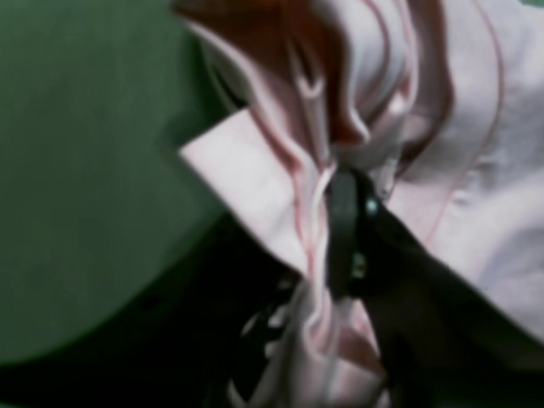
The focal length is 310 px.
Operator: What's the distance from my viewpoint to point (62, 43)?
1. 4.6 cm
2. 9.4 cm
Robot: 2. 9.4 cm
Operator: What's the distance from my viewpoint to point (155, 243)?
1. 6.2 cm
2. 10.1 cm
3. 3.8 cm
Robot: 2. 10.1 cm
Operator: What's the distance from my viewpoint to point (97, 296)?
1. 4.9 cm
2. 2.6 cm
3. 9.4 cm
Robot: 3. 9.4 cm
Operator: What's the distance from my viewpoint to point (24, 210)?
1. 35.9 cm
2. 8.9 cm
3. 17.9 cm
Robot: 2. 8.9 cm
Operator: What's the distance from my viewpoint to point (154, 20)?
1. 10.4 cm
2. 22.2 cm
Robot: 1. 10.4 cm
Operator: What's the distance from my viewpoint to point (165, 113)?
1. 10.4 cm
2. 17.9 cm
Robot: 1. 10.4 cm
